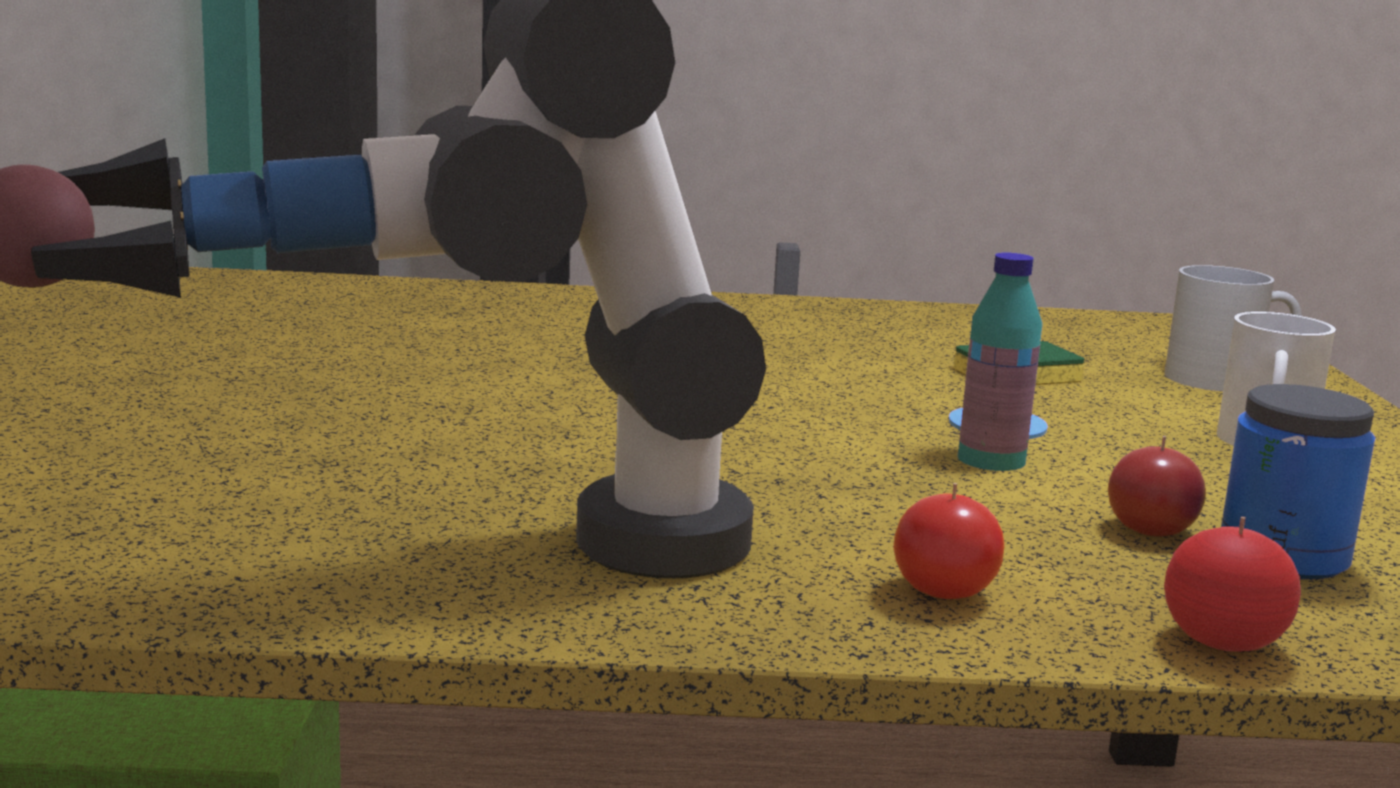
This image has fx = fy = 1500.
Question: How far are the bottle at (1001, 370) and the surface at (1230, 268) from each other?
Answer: approx. 0.467 m

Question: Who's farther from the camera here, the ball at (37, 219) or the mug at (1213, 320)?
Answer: the mug

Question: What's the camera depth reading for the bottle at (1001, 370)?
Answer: approx. 1.179 m

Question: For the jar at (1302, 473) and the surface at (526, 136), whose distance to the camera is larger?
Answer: the jar at (1302, 473)

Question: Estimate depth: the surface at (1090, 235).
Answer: approx. 4.299 m

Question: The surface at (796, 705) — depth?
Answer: approx. 0.850 m

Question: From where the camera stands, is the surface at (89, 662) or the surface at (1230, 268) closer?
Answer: the surface at (89, 662)

